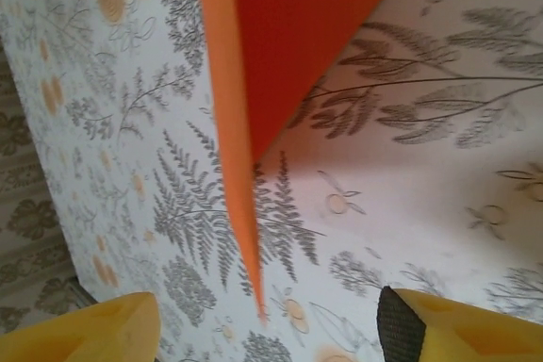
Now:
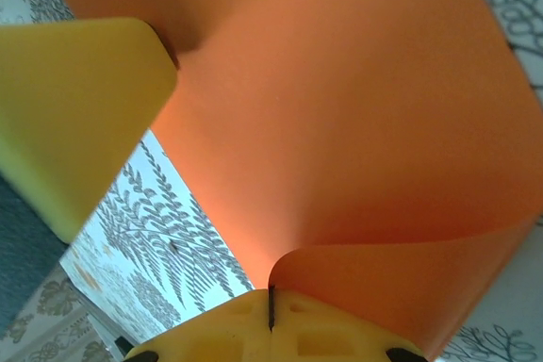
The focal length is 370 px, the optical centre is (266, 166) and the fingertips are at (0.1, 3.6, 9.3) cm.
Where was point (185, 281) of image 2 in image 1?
[238, 260]
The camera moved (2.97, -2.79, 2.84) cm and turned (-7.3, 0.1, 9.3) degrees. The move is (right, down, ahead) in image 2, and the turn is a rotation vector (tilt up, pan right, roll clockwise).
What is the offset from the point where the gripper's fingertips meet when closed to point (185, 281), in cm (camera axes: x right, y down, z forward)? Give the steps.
Match in image 1: (238, 260)
Lens distortion: small
Without the rotation = (238, 260) rotated by (7.3, -0.1, -9.3) degrees = (249, 215)
Parallax in y = 215 − 281 = -66 px
Pixels from centre = 215 − 166 = 49 px
Depth = (focal length × move down − pixels from centre × move ahead) / parallax = (370 × (-2.79) − 49 × 2.84) / (-66) = (-1032.3 − 139.16) / (-66) = -1171.46 / (-66) = 17.7 cm
Right of the camera = (x − centre x) × depth / focal length = (185 − 266) × 17.7 / 370 = -3.9 cm
Down from the camera = (y − centre y) × depth / focal length = (281 − 166) × 17.7 / 370 = 5.5 cm
Offset = (right, down, depth) − fingertips = (-3.9, 5.5, 17.7) − (0.1, 3.6, 9.3) = (-4.0, 1.9, 8.4) cm
Between the fingers? no
